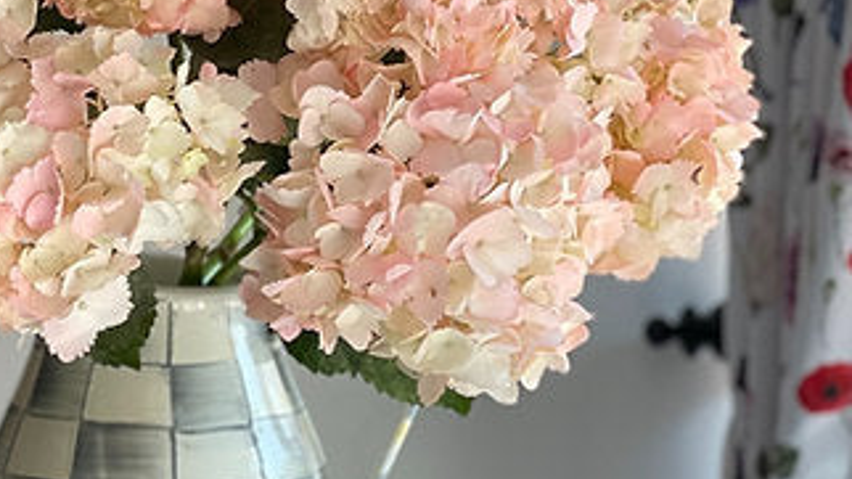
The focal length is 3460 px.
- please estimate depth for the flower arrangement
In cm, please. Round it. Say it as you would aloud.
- one hundred sixty-two centimetres
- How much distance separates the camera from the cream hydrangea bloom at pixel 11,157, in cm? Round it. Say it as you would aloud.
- one hundred forty-eight centimetres
